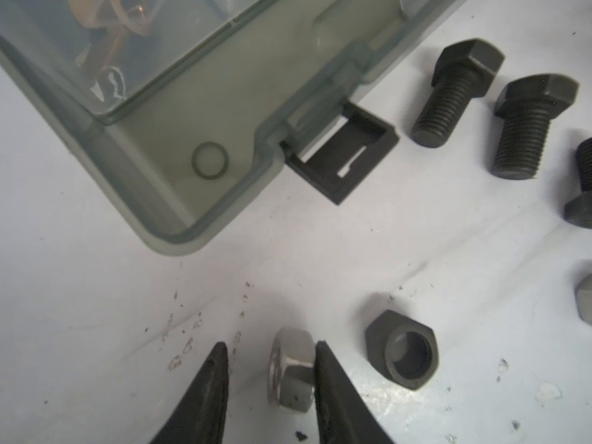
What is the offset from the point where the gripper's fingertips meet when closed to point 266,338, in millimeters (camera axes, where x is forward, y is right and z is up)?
(9, -3, 3)

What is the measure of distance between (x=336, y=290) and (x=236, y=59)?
0.107 metres

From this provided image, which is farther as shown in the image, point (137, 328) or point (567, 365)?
point (567, 365)

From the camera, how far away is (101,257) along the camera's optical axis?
0.306ft

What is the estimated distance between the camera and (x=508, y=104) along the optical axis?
0.127m

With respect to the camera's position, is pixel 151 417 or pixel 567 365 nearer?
pixel 151 417

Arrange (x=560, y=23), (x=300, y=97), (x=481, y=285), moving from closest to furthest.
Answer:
(x=300, y=97) < (x=481, y=285) < (x=560, y=23)

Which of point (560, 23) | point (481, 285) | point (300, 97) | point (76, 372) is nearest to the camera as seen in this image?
point (300, 97)

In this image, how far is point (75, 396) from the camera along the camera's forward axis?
8.7 cm

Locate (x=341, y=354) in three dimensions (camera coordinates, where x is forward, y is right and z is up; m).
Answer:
(0.110, 0.019, -0.052)

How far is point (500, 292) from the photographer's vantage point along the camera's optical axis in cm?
12.8

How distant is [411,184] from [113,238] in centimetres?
13.4

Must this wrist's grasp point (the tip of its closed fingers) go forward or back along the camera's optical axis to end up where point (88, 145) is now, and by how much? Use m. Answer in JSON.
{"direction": "back", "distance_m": 0.042}

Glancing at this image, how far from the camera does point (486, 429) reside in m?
0.120

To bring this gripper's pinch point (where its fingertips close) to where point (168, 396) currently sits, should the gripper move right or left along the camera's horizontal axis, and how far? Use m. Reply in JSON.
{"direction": "left", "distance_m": 0.040}

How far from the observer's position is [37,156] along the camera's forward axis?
9.1 centimetres

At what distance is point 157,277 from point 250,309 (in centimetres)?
4.0

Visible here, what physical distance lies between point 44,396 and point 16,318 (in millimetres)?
30

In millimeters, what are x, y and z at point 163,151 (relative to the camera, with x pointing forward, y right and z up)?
(99, -56, 28)

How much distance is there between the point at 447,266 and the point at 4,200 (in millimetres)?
191

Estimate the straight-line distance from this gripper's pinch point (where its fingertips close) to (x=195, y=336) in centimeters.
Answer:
3.1

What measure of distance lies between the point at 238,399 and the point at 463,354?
101 mm

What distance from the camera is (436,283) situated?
12.2 cm

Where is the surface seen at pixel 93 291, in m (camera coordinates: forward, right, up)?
(0.092, -0.081, -0.026)

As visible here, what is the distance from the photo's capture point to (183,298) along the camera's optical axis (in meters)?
0.099

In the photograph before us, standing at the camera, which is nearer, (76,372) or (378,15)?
(76,372)

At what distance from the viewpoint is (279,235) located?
0.357 feet
